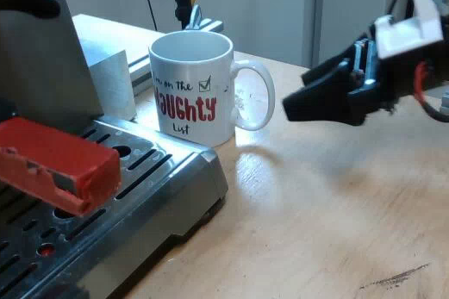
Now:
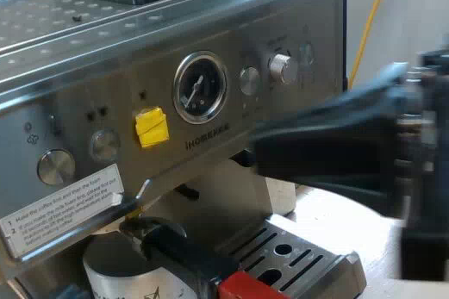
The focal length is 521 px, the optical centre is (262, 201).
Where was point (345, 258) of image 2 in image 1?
[199, 156]
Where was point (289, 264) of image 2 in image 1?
[129, 168]
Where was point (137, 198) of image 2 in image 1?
out of view
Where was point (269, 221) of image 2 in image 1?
[99, 121]
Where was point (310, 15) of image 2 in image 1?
out of view
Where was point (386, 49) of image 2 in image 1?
out of view
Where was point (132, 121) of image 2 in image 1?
out of view
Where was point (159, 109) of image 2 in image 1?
out of view
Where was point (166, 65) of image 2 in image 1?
out of view
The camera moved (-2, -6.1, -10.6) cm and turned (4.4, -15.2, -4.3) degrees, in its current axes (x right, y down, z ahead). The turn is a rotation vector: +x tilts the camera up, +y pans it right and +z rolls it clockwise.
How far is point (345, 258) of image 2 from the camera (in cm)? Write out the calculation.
In image 1: (199, 156)
Lens distortion: small
Corrected for the turn = (199, 156) rotated by (-4.4, 15.2, 4.3) degrees = (340, 197)
Parallax in y = 197 − 258 = -61 px
Pixels from centre = 197 − 201 = -4 px
Depth = (focal length × move down − pixels from centre × move ahead) ÷ parallax = (521 × (-6.1) − (-4) × (-10.6)) ÷ (-61) = (-3178.1 − 42.4) ÷ (-61) = -3220.5 ÷ (-61) = 52.8 cm
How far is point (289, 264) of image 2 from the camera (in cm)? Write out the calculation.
In image 1: (129, 168)
Lens distortion: small
Corrected for the turn = (129, 168) rotated by (-4.4, 15.2, 4.3) degrees = (271, 204)
Parallax in y = 204 − 264 = -60 px
Pixels from centre = 204 − 201 = 3 px
Depth = (focal length × move down − pixels from centre × move ahead) ÷ parallax = (521 × (-6.1) − 3 × (-10.6)) ÷ (-60) = (-3178.1 − (-31.8)) ÷ (-60) = -3146.3 ÷ (-60) = 52.4 cm
